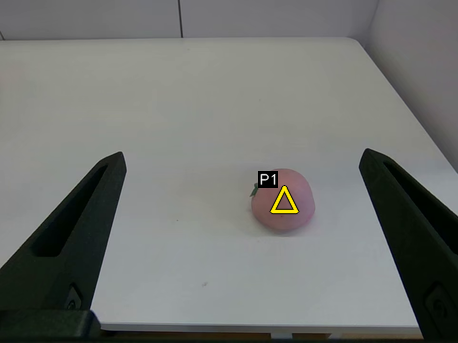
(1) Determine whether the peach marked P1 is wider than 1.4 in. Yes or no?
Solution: yes
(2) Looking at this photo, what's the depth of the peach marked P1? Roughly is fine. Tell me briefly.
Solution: Depth: 11 in.
